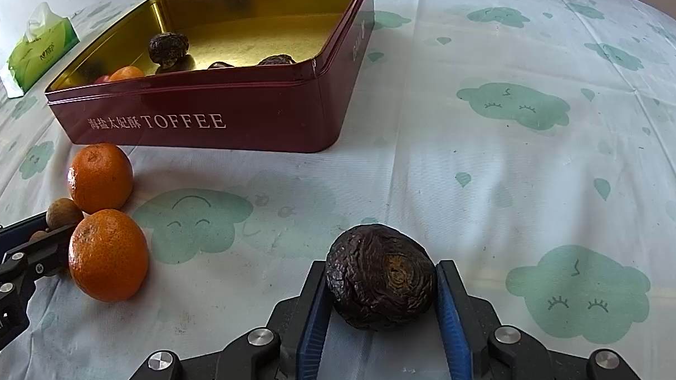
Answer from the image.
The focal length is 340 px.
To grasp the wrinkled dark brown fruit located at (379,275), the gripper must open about 35 mm.
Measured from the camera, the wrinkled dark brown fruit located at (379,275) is 103 mm away.
